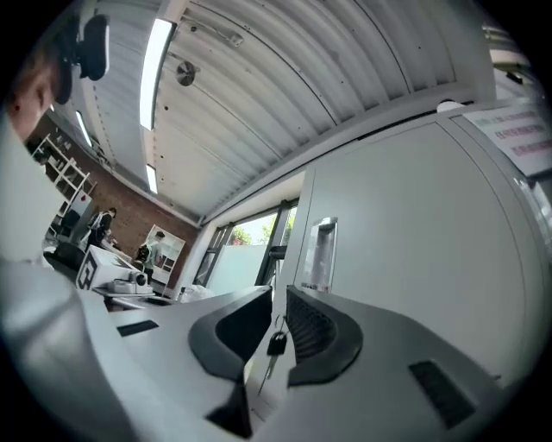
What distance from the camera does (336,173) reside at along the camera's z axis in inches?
8.43

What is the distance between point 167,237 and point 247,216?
2.911 metres

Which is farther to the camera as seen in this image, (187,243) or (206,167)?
(187,243)

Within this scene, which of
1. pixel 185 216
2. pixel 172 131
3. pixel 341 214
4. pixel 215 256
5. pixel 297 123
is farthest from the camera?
pixel 185 216

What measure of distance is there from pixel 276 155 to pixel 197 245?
3.042m

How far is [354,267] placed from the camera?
0.399 ft

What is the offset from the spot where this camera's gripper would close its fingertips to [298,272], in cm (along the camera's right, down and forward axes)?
(3.7, 1.3, 6.4)

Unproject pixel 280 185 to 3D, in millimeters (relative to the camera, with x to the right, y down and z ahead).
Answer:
(42, -438, 1442)

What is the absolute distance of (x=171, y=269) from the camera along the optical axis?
315.3 centimetres

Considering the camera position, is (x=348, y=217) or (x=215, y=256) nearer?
(x=348, y=217)

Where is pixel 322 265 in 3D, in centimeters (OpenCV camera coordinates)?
(5.5, 5.0, 15.0)

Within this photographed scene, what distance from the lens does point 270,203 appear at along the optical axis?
182.4 cm

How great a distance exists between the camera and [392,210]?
0.117 metres

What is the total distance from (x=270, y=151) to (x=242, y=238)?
1475 millimetres

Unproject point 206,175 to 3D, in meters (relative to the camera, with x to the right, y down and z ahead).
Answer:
(-1.273, -0.873, 2.121)

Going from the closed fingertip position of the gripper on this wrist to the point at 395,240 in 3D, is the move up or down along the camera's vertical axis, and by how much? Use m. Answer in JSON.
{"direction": "up", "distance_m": 0.037}

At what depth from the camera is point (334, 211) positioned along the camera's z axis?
0.585 feet

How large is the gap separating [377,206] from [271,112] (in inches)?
54.53

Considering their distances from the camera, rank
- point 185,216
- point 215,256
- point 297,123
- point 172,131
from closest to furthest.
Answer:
point 297,123 < point 172,131 < point 215,256 < point 185,216

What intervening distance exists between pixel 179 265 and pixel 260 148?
399.9 cm

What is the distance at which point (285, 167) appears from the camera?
1.337 m

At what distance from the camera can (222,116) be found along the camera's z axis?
1115 millimetres

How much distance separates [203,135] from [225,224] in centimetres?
221.2

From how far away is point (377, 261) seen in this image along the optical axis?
0.352 ft

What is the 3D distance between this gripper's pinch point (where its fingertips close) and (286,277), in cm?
7.7

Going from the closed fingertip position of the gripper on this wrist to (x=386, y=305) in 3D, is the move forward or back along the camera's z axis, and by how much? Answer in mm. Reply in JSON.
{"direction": "back", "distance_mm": 25}

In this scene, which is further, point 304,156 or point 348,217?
point 304,156
